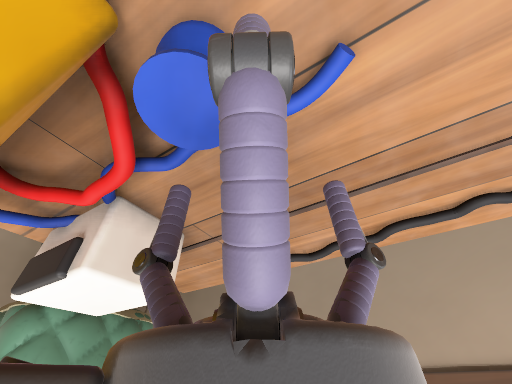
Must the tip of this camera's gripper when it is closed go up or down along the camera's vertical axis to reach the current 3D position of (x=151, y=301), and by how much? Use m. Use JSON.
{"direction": "down", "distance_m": 0.069}

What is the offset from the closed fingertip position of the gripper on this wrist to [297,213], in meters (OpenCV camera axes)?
(0.063, 0.054, 0.219)

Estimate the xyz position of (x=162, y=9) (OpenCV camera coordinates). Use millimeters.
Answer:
(-66, -128, 162)

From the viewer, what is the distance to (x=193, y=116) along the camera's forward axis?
15.5 centimetres

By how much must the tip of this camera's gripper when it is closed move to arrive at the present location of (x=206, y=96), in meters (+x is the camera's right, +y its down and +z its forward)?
(-0.031, -0.038, 0.013)

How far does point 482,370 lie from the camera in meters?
0.487

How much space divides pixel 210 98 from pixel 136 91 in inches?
1.76

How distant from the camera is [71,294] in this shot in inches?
11.74

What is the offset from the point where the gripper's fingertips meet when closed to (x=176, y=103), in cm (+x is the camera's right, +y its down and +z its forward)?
(-5.1, -3.5, 1.6)

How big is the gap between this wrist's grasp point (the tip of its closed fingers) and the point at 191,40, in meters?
0.093

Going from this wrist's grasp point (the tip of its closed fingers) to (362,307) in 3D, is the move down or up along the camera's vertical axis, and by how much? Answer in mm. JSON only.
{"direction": "down", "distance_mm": 68}

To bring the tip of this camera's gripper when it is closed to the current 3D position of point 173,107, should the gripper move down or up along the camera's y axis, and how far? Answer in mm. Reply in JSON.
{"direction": "up", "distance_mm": 33}

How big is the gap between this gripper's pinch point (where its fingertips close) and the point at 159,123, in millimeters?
76

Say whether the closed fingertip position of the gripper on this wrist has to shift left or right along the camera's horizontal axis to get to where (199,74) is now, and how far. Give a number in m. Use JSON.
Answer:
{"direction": "left", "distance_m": 0.033}

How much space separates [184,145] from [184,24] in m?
0.081

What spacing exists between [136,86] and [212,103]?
0.149ft

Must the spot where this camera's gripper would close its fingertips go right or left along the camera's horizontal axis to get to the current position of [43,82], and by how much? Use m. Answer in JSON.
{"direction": "left", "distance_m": 0.095}

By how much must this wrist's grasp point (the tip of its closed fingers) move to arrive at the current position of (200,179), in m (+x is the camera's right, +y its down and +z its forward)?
(-0.071, 0.006, 0.165)

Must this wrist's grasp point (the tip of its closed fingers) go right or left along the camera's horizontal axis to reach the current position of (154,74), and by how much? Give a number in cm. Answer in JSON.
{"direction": "left", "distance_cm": 5.9}

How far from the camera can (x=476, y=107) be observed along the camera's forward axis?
22.3cm
